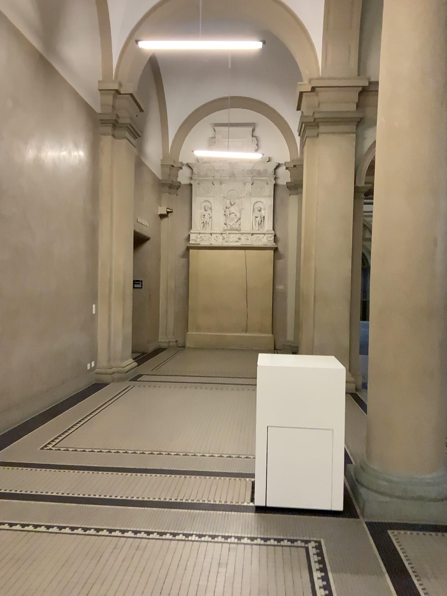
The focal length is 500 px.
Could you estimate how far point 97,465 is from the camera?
13.5 ft

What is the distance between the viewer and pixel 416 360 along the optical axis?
3361 millimetres

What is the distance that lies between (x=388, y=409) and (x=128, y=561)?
1951mm

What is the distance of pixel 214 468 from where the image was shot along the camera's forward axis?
4.16 metres

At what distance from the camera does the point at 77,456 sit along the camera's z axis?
432cm

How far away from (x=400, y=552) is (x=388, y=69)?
3122mm

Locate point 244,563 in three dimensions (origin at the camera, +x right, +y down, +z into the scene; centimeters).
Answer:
(11, 147, 273)

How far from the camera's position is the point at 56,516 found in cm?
322

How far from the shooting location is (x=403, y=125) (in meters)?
3.38

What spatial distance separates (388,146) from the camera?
11.3ft

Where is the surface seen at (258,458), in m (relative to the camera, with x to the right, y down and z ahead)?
(0.23, 1.12, 3.41)

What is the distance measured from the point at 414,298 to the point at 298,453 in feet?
4.35

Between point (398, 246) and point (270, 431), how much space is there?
154 cm

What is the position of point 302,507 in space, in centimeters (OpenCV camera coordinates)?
(53, 144, 337)

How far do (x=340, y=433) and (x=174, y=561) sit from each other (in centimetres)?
134

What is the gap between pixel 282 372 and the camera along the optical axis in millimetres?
3408

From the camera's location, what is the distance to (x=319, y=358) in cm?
356
